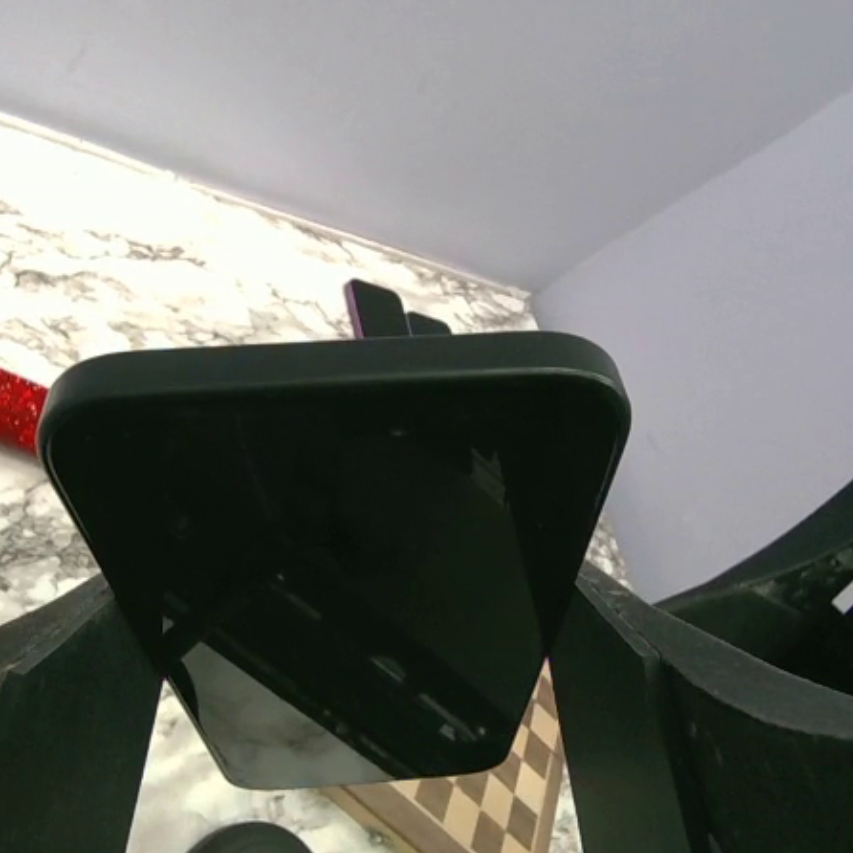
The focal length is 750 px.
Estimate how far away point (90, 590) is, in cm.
11.8
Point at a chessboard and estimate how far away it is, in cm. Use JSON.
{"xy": [473, 831], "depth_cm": 53.2}
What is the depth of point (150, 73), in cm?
52.6
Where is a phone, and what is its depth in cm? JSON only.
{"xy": [337, 530], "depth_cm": 10.9}
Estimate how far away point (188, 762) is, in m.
0.430
